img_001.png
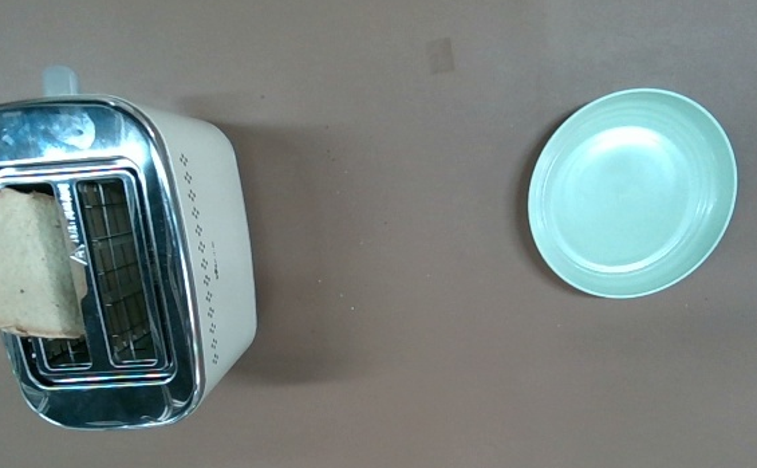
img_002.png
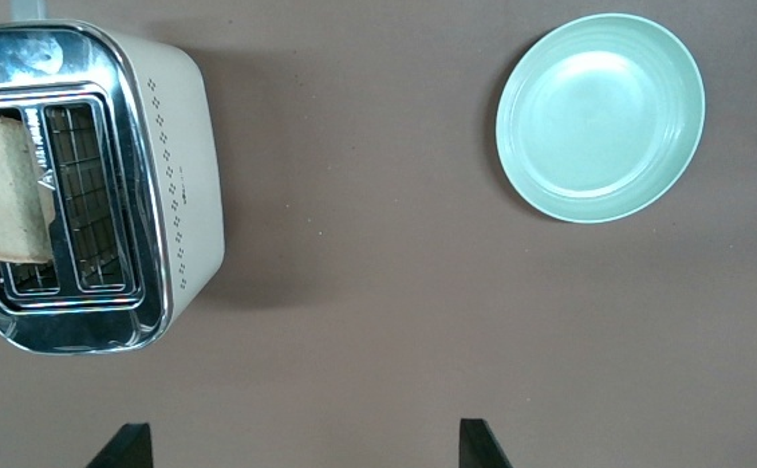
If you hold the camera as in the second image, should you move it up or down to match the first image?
up
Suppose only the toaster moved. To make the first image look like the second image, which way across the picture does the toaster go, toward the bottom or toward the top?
toward the top
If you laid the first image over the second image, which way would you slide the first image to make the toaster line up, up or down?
up
